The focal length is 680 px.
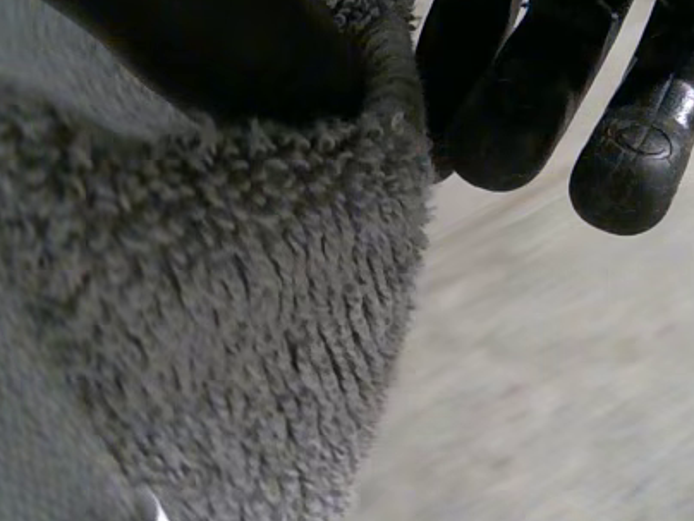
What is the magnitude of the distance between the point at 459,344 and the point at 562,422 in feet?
0.35

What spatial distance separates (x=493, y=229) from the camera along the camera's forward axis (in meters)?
0.63

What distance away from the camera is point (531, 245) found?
62.3cm

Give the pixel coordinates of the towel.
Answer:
(126, 346)

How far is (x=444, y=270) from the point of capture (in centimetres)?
61.9

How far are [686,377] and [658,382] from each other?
2.5cm

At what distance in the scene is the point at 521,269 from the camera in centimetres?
61.3

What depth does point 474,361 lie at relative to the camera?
1.902 ft

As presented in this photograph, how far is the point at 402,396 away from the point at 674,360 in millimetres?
239

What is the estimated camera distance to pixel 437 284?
614mm

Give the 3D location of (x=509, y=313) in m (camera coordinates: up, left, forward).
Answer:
(-0.047, -0.145, 0.596)

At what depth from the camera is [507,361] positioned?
578 mm

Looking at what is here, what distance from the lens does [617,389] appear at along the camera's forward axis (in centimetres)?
56.2

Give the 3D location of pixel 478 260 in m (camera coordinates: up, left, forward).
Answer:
(0.000, -0.122, 0.620)

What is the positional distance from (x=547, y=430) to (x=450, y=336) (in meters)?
0.11
